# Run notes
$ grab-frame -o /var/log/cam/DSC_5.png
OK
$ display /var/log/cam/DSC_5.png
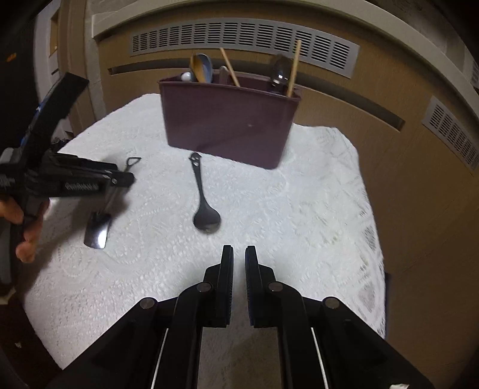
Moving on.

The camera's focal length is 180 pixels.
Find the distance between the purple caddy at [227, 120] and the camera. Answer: Approximately 0.207 m.
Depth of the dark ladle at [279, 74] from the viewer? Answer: Approximately 0.203 m.
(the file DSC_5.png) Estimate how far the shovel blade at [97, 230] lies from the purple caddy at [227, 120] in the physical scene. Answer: Approximately 0.199 m.
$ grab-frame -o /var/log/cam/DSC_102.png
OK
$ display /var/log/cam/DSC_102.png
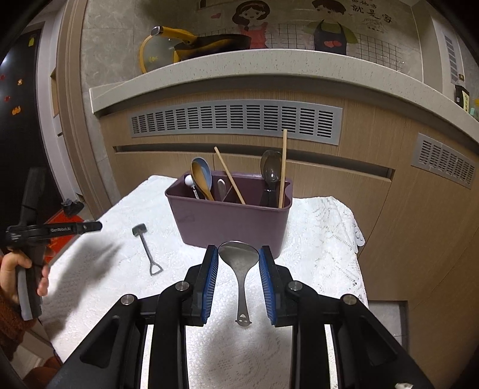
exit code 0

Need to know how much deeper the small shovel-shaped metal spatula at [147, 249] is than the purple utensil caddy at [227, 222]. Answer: Approximately 0.051 m.
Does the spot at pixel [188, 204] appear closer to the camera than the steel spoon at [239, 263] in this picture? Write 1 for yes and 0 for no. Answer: 0
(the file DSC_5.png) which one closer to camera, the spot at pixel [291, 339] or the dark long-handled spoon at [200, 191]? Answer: The spot at pixel [291, 339].
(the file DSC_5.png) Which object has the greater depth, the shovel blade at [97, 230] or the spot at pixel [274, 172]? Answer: The spot at pixel [274, 172].
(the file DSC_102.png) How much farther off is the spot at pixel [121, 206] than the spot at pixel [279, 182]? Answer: Approximately 0.149 m.
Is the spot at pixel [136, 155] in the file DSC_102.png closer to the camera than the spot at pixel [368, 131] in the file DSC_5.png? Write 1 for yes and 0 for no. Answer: 0
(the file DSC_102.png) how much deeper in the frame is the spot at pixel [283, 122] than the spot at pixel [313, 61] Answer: Approximately 0.108 m.
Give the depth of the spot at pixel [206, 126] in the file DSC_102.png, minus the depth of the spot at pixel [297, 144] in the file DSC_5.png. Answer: 0.103 m.
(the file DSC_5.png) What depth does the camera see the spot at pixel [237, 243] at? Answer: Approximately 0.170 m.
